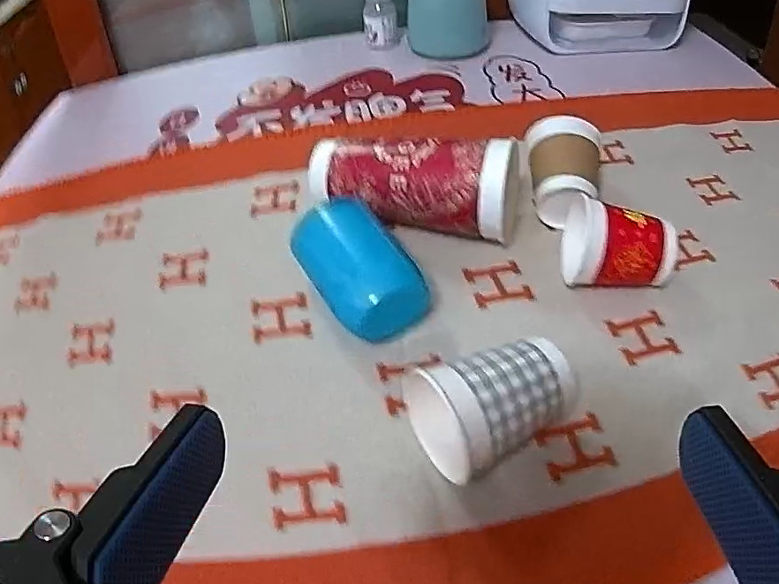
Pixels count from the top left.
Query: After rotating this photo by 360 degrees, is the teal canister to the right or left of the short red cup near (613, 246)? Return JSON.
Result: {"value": "left"}
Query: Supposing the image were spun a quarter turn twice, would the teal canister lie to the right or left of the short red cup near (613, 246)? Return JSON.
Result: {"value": "right"}
